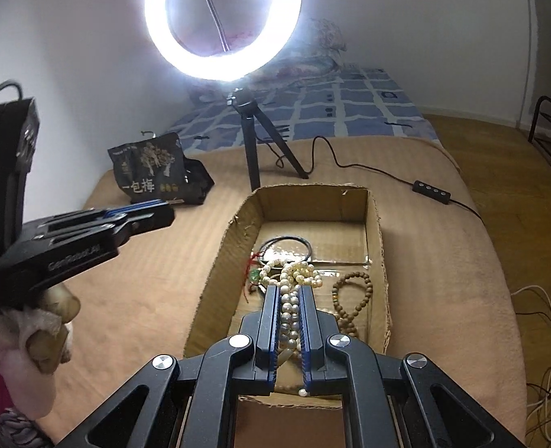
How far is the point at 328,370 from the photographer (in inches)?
2.68

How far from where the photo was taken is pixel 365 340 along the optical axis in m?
0.224

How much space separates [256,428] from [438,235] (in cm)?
33.7

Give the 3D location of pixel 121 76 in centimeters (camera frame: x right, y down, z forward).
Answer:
(-59.1, -55.8, 69.2)

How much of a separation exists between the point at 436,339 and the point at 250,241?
270mm

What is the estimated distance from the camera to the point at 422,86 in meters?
1.224

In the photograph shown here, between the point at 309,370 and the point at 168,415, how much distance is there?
0.046m

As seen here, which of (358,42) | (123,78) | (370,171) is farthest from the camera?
(358,42)

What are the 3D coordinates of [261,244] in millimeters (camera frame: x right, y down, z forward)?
(-20, 29, 352)

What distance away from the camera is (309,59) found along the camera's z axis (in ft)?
2.978

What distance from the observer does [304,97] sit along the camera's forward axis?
0.885 metres

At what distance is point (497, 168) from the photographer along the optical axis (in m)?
0.853

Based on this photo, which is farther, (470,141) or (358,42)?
(358,42)

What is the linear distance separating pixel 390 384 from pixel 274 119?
31.41 inches

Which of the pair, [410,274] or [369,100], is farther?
[369,100]

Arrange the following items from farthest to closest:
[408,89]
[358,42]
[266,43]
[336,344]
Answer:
1. [408,89]
2. [358,42]
3. [266,43]
4. [336,344]

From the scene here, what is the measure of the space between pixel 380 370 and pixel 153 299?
1.130 ft

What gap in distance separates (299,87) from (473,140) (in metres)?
1.047

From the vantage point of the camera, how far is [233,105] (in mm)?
366

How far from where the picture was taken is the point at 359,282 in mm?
279

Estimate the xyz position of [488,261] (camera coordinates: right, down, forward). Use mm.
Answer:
(299, 51, 253)

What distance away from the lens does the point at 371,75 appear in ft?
3.485

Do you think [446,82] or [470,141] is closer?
[470,141]
